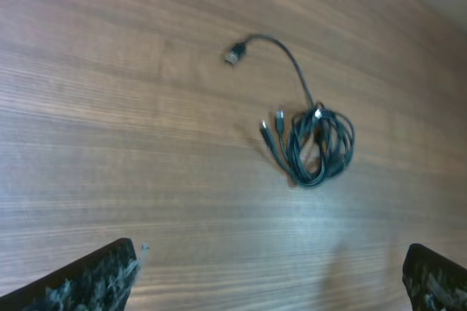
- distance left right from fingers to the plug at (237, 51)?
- 4.2 cm to the left
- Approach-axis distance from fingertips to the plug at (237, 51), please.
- About 27.3 cm
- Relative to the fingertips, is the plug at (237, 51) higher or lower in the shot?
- Higher
